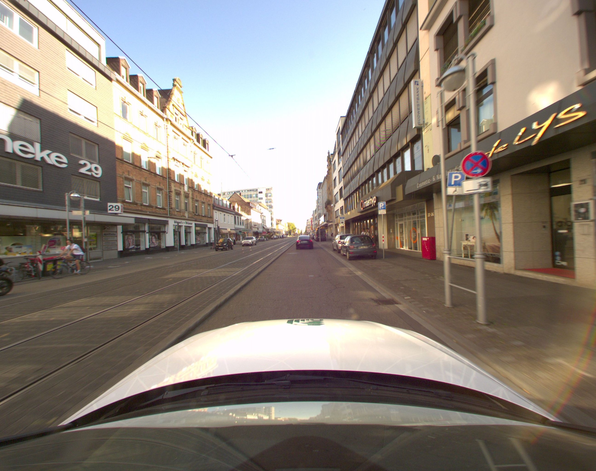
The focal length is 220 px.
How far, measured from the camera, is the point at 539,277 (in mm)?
5994

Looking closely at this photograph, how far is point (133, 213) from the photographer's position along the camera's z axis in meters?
21.8

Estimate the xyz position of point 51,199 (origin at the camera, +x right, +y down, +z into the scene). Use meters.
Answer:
(-16.61, -2.25, 14.77)

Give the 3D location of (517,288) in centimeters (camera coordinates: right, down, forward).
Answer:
(510, 127, 529)

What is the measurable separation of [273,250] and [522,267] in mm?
18338

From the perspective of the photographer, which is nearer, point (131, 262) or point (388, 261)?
point (388, 261)

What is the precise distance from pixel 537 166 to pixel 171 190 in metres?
32.1

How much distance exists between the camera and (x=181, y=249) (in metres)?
29.9

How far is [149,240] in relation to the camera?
25879 mm

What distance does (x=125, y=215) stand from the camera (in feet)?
68.8

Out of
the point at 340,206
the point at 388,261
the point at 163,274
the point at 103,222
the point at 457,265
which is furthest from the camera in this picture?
the point at 340,206

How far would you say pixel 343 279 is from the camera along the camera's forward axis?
25.5ft

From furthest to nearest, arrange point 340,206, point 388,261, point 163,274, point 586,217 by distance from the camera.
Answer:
point 340,206, point 388,261, point 163,274, point 586,217

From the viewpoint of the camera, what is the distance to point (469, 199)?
918 cm

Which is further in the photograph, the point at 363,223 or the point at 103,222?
the point at 363,223

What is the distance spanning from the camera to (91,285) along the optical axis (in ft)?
25.4

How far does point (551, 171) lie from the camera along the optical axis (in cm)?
659

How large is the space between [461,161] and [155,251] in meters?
28.7

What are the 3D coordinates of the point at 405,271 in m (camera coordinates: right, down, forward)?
(3.90, 1.37, 8.43)

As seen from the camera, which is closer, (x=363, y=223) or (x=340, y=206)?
(x=363, y=223)

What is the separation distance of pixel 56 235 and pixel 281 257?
18432mm

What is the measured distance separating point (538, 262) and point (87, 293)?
43.7 ft

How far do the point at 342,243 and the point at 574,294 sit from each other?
417 inches
